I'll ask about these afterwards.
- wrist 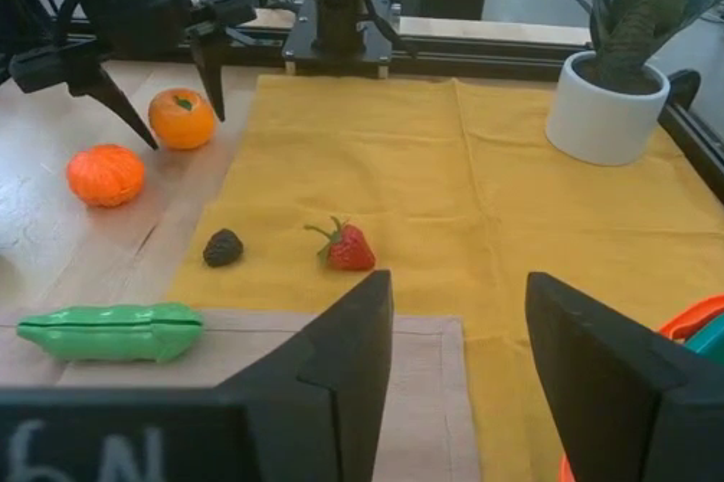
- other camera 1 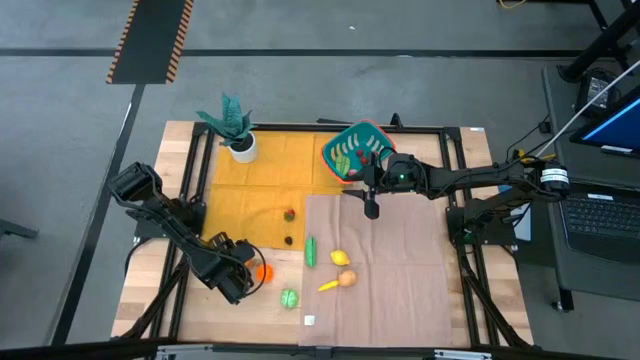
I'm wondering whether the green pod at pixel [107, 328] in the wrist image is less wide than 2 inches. Yes.
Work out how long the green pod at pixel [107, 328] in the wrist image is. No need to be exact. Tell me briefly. It's about 4 inches long.
